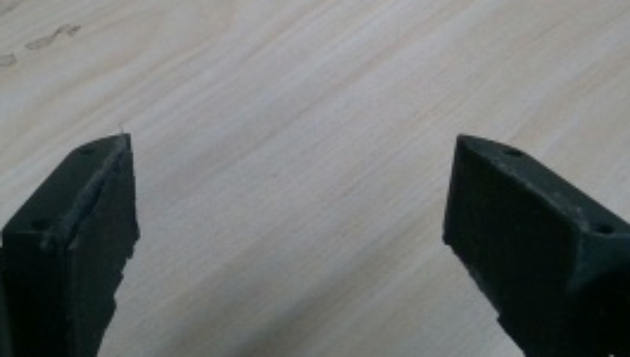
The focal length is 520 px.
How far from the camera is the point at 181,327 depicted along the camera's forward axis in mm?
131

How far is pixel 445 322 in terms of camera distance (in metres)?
0.142

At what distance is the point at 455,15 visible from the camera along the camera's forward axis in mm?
187

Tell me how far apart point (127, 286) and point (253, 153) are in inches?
2.04

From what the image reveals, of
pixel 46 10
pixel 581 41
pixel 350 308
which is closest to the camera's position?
pixel 350 308

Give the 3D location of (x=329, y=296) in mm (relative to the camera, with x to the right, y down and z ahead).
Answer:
(3, 31, 140)

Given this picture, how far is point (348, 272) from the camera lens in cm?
14.3

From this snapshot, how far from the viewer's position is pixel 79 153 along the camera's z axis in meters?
0.087

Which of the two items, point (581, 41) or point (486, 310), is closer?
point (486, 310)

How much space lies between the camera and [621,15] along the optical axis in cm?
19.6

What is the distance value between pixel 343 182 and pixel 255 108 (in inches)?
1.41

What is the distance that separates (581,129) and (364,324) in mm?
95

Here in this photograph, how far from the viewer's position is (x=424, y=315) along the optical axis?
14.2 centimetres

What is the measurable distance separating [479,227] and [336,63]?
9.1 cm

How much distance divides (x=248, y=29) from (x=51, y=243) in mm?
124

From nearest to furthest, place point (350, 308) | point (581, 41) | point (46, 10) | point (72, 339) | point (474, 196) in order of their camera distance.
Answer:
point (72, 339) → point (474, 196) → point (350, 308) → point (46, 10) → point (581, 41)

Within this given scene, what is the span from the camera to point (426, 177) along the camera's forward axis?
159 millimetres

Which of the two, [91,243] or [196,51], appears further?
[196,51]

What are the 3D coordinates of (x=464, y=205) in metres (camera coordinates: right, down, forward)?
(0.027, 0.005, 0.101)

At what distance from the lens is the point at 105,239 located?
0.262 feet

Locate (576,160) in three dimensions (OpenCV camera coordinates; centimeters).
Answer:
(7.9, -0.6, 16.8)

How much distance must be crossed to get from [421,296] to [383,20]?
3.72 inches

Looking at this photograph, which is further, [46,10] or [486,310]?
[46,10]
